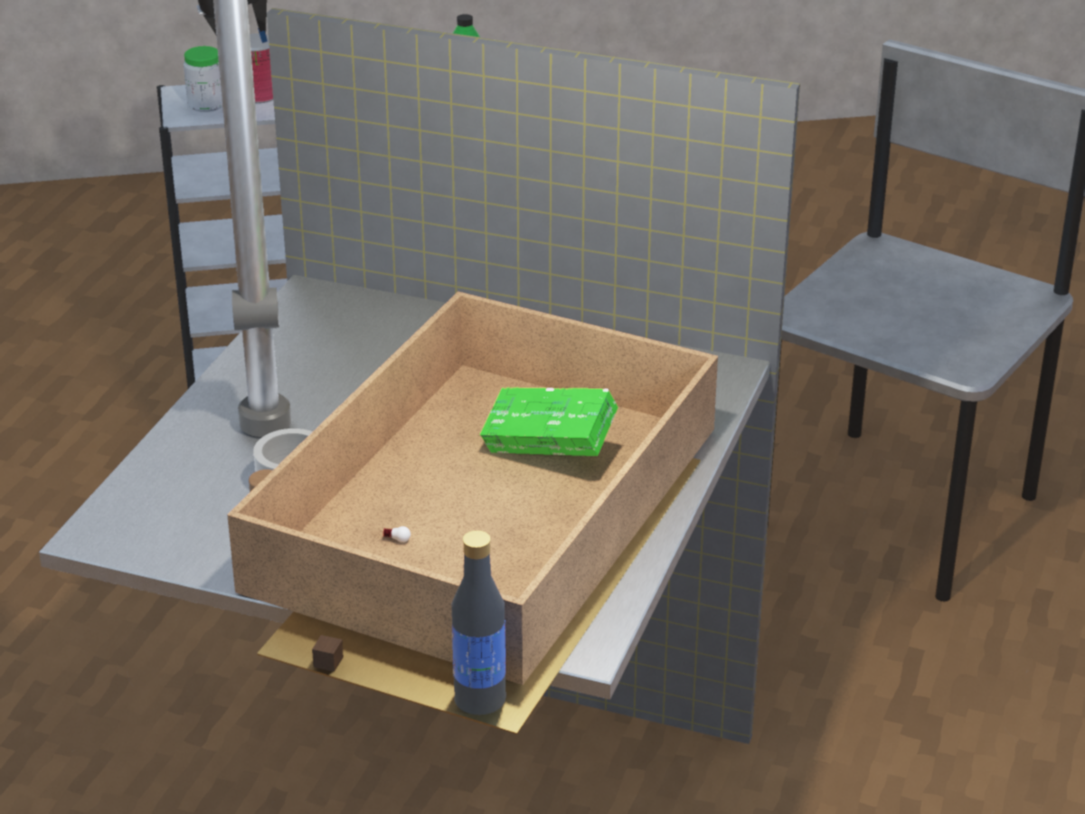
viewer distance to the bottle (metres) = 2.34
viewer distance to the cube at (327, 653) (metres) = 2.46
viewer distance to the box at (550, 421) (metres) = 2.79
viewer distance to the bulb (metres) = 2.67
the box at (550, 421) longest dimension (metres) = 0.18
